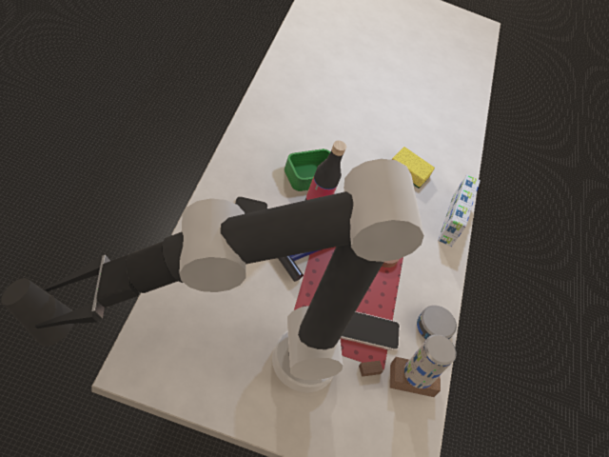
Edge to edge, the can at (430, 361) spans 0.06 m.
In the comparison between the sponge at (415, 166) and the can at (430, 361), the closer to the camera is the can.
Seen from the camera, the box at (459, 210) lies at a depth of 1.63 m.
